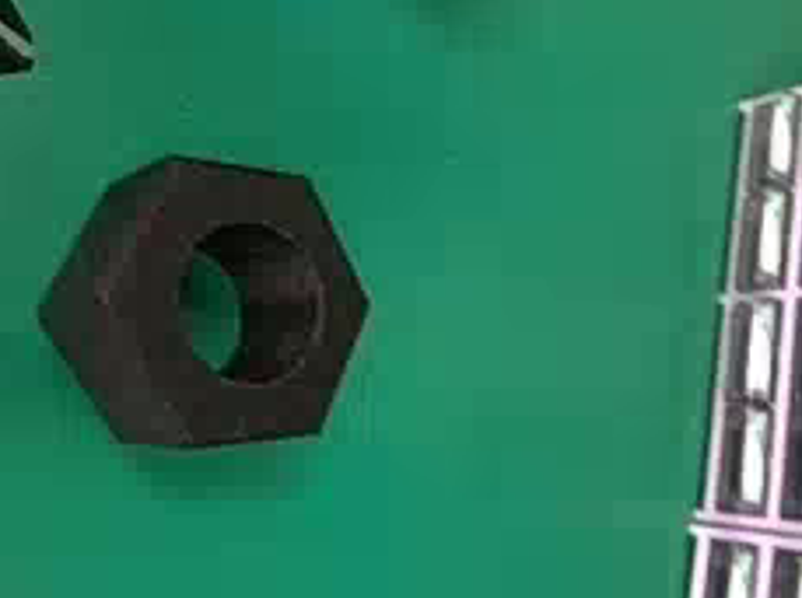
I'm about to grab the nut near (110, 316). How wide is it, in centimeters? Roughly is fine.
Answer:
About 10cm, judging by the image.
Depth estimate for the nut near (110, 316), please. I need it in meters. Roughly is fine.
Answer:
Depth: 0.20m.
